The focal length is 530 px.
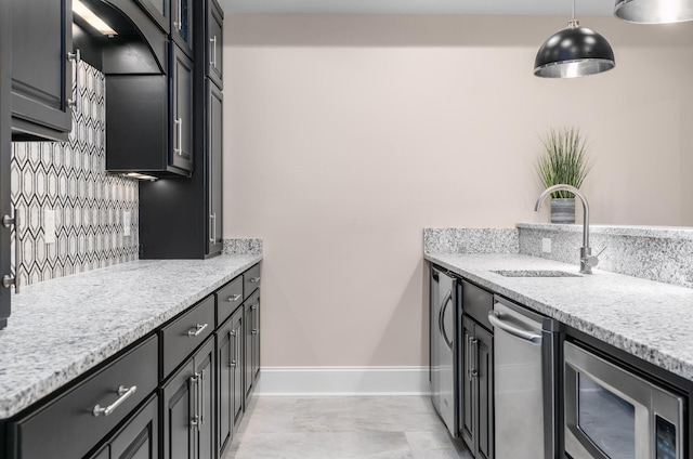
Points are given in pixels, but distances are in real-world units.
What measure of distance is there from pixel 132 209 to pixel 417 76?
6.08 feet

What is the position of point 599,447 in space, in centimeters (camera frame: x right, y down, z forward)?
(53, 46, 110)

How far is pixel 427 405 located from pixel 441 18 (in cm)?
235

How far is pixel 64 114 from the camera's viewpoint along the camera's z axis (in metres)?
1.34

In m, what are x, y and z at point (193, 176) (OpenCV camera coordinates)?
(-0.83, -0.28, 2.84)

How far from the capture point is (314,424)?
9.18 feet

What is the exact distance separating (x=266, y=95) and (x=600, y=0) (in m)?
2.04

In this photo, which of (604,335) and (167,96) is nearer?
(604,335)

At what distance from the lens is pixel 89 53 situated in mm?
2160

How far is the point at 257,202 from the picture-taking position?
326 centimetres

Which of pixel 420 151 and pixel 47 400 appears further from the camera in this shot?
pixel 420 151

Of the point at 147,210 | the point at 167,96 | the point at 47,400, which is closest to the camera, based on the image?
the point at 47,400

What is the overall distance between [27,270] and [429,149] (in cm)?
229

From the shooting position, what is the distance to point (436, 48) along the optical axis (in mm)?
3285

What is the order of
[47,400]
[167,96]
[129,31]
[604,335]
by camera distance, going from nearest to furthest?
[47,400]
[604,335]
[129,31]
[167,96]

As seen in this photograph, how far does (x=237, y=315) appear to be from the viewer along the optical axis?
2.44 meters

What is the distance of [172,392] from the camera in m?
1.41

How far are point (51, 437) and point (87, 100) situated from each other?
1779mm

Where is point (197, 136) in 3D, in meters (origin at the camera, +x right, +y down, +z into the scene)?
(-0.80, -0.50, 2.85)

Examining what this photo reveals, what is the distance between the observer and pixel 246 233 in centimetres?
327

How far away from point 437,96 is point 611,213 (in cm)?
131

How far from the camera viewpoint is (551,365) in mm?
1348

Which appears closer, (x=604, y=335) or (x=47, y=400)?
(x=47, y=400)
